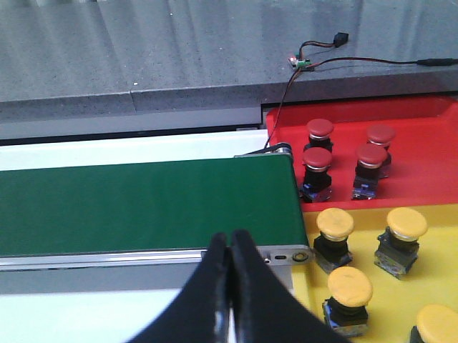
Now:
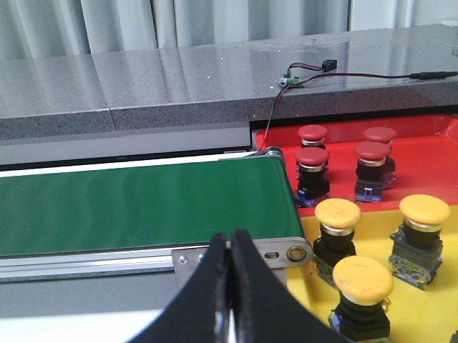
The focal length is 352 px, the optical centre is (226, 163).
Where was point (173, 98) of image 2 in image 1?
[189, 80]
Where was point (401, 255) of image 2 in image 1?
[384, 252]
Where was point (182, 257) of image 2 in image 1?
hidden
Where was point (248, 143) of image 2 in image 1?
[259, 121]
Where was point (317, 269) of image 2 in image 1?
[316, 258]
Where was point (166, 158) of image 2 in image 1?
[182, 134]
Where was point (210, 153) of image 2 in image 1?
[224, 129]
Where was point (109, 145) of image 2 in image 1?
[130, 122]
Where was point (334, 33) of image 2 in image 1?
out of view
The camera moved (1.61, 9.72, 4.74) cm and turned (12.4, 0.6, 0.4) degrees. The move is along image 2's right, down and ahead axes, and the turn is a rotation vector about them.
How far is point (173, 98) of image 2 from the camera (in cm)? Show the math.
In image 1: (189, 80)
Lens distortion: small
Without the rotation = (189, 80) rotated by (-12.4, -0.6, -0.4) degrees = (186, 158)
Shift in y = 158 - 98 = 60 px
Pixels from centre = 158 - 163 = -5 px
Depth = (focal length * move down - pixels from centre * move ahead) / shift = (352 * 9.72 - (-5) * 4.74) / 60 = (3421.44 - (-23.7)) / 60 = 3445.14 / 60 = 57.4 cm
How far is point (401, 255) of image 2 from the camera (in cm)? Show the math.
In image 1: (384, 252)
Lens distortion: small
Without the rotation = (384, 252) rotated by (-12.4, -0.6, -0.4) degrees = (393, 337)
Shift in y = 337 - 255 = 82 px
Pixels from centre = 337 - 163 = 174 px
Depth = (focal length * move down - pixels from centre * move ahead) / shift = (352 * 9.72 - 174 * 4.74) / 82 = (3421.44 - 824.76) / 82 = 2596.68 / 82 = 31.7 cm
